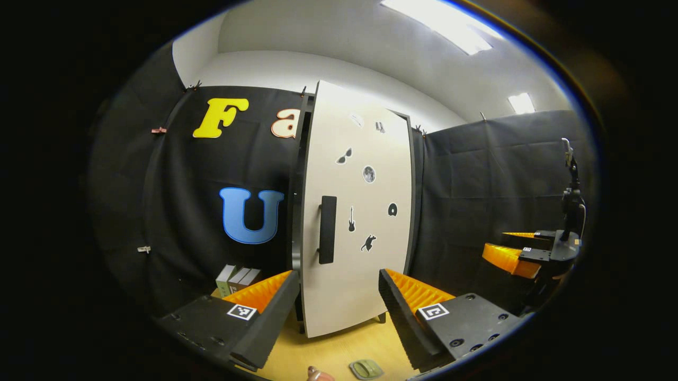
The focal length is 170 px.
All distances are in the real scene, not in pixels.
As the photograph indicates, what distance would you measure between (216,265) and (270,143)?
754 mm

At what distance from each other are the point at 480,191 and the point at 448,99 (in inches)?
58.35

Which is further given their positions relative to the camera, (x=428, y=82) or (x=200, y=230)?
(x=428, y=82)

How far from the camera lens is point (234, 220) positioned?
2.181 ft

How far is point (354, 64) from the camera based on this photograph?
3.586 ft

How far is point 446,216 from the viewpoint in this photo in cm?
86.5

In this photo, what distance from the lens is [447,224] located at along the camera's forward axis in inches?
33.52

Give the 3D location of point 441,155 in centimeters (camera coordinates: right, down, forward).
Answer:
(65.8, -26.8, 91.2)

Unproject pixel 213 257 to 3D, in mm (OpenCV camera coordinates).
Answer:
(-609, 357, 602)

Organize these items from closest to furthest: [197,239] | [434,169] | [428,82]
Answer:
1. [197,239]
2. [434,169]
3. [428,82]

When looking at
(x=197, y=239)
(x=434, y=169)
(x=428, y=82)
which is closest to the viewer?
(x=197, y=239)

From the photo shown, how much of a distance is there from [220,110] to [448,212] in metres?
1.44

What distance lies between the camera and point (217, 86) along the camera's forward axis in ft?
1.95

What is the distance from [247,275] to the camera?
1.504 feet

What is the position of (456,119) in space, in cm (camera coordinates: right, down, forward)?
(155.4, -109.5, 161.3)

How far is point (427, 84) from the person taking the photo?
4.051ft

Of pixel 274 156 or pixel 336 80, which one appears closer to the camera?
pixel 274 156

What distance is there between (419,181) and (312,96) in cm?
88.3

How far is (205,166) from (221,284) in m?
0.58

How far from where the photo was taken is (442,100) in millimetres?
1429

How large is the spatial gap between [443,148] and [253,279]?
1236 millimetres

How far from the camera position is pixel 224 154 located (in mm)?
650
